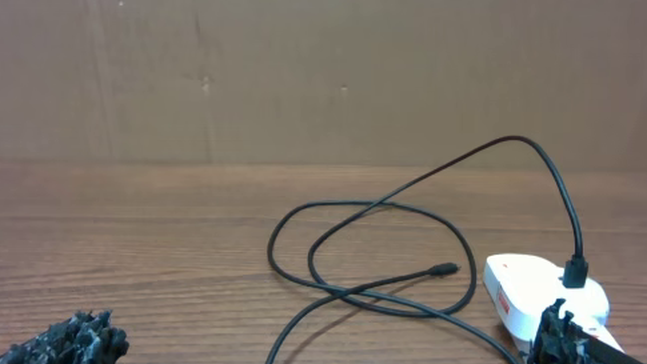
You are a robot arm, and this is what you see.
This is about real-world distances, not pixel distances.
As the crow flies, the spot at (23, 136) to the spot at (284, 183) is 16 in.
In this photo, of the spot at (86, 327) and the spot at (604, 79), the more distant one is the spot at (604, 79).
The z-distance from the camera to the spot at (7, 64) is 23 in.
